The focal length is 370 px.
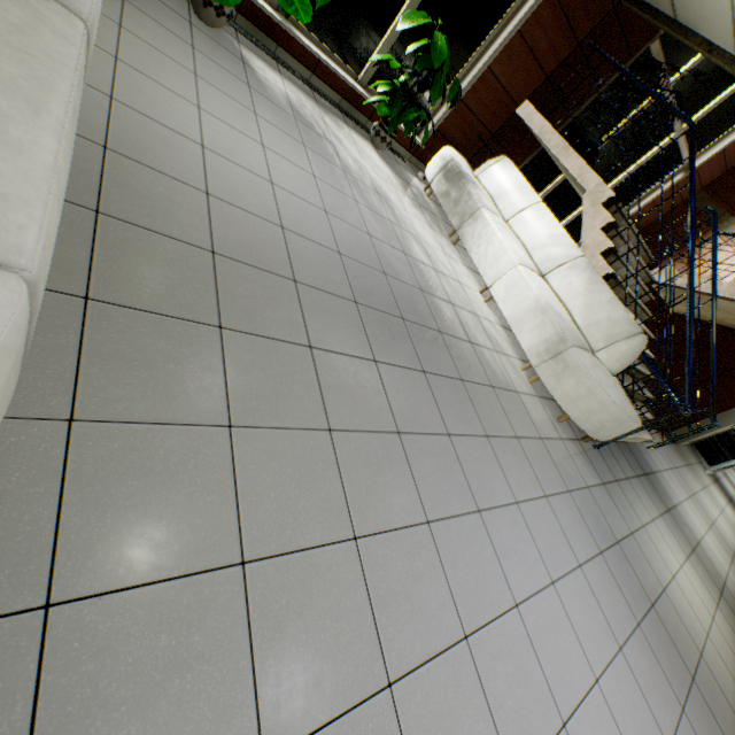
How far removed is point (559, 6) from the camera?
487 cm

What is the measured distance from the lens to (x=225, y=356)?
163cm

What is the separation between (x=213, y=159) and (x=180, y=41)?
1538mm

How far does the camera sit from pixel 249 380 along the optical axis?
5.41 ft

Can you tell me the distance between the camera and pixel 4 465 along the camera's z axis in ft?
3.22

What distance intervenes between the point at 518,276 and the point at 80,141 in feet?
13.3

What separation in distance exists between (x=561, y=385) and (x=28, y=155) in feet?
13.6

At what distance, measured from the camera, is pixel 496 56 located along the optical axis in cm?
518

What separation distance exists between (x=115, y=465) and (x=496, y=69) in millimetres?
6775

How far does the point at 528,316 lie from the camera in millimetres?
4137

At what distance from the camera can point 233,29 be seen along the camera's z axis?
13.2 feet

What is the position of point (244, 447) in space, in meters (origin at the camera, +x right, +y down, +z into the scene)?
(-0.49, 0.32, 1.46)

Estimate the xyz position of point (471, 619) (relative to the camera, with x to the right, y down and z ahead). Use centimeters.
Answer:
(49, 120, 174)

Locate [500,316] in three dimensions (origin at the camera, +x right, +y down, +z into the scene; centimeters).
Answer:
(172, -66, 476)

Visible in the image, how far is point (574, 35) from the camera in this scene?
5.21m

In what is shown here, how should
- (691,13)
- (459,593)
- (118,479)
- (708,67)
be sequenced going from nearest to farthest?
(118,479), (459,593), (691,13), (708,67)

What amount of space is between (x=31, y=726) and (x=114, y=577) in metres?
0.29

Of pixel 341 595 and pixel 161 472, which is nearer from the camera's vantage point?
pixel 161 472

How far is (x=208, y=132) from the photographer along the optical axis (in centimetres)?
254

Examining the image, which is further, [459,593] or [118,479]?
[459,593]

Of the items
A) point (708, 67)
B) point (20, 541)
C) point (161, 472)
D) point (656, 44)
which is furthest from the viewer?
point (708, 67)

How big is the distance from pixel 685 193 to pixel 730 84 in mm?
2447
